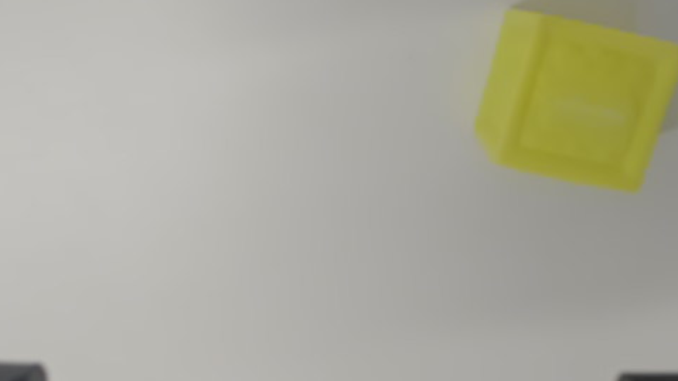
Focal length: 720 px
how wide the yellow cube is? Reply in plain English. Somewhere near 6.6 centimeters.
